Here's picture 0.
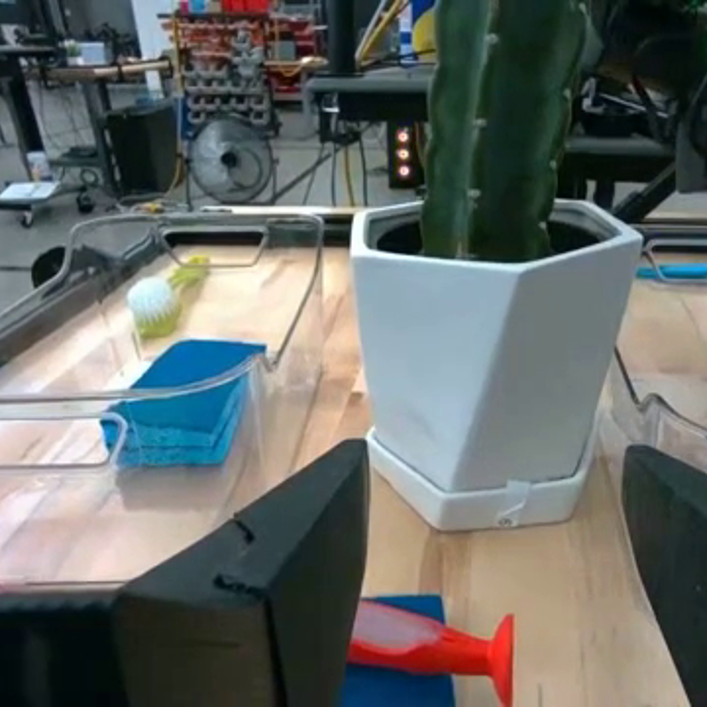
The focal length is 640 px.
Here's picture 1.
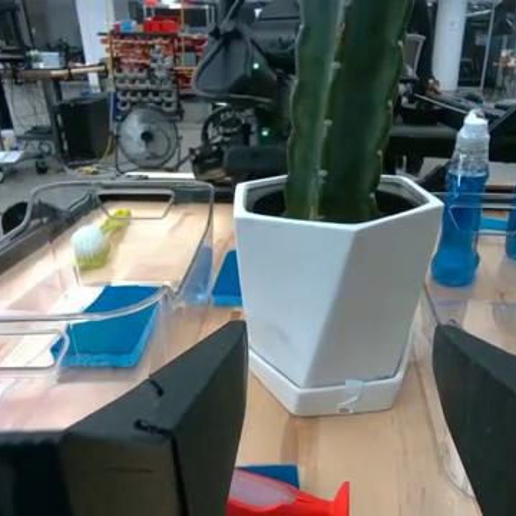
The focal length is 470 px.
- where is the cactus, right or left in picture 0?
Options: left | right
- right
